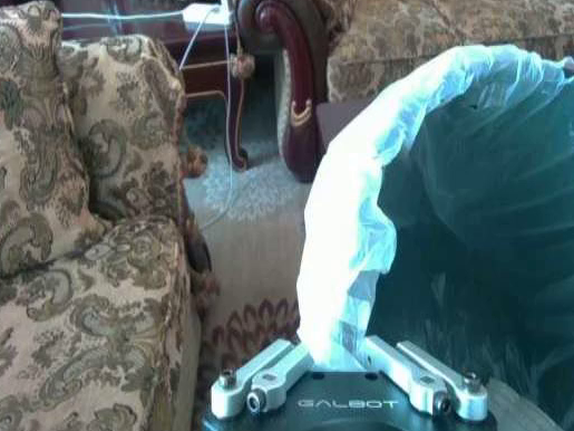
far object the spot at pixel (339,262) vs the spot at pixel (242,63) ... spot at pixel (242,63)
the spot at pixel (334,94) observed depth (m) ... 1.35
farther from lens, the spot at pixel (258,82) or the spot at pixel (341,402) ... spot at pixel (258,82)
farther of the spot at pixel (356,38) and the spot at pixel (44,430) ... spot at pixel (356,38)
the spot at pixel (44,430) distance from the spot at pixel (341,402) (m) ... 0.64
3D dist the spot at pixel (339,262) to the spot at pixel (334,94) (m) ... 1.24
